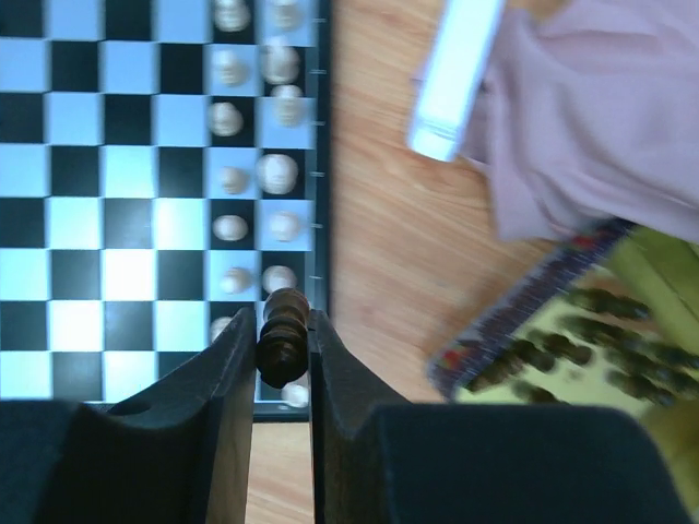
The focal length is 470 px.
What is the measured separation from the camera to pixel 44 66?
26.2cm

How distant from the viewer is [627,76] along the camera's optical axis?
0.833 feet

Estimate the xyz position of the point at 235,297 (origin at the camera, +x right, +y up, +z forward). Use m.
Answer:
(-0.071, -0.022, 0.286)

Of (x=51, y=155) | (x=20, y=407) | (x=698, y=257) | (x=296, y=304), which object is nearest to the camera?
(x=20, y=407)

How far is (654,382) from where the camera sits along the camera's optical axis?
33.9cm

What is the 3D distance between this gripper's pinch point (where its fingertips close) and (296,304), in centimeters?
0.8

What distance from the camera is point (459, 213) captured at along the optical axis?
32.4 cm

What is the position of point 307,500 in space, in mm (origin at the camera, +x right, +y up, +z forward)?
(-29, -160, 313)

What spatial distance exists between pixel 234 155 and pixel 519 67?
17.7cm

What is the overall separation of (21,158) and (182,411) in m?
0.273

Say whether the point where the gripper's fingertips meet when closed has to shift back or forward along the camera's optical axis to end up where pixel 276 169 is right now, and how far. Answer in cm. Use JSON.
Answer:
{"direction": "forward", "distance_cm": 13.0}

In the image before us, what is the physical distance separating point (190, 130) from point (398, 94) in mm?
137

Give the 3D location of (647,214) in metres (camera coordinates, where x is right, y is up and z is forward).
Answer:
(0.156, 0.025, 0.263)

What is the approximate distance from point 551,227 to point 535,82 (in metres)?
0.090

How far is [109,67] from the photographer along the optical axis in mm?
268

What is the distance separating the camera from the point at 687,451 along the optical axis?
1.141 ft

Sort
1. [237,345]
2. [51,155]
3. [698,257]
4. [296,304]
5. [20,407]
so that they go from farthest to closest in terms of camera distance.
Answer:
1. [698,257]
2. [51,155]
3. [296,304]
4. [237,345]
5. [20,407]

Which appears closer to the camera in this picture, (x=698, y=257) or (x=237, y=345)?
(x=237, y=345)

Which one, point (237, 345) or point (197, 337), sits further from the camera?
point (197, 337)

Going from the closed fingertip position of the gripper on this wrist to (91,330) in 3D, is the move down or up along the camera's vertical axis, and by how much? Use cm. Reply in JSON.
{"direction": "down", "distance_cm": 2.3}

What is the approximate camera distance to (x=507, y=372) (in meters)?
0.310

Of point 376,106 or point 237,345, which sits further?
point 376,106

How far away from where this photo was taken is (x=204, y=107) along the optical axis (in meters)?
0.278

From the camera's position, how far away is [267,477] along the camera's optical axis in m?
0.308

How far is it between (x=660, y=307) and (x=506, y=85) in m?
0.191

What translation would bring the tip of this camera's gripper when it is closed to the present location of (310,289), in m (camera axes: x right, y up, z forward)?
(-0.004, 0.001, 0.146)

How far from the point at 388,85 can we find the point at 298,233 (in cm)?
11.6
